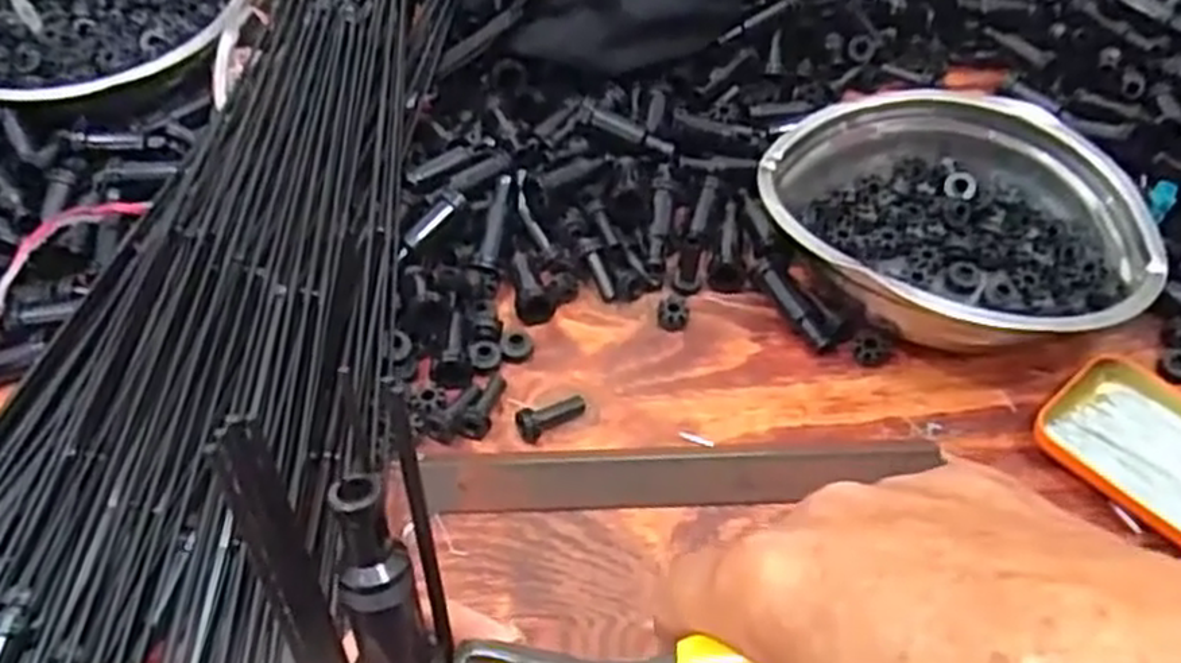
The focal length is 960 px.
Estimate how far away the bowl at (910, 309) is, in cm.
55.7
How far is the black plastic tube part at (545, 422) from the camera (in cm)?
51.8
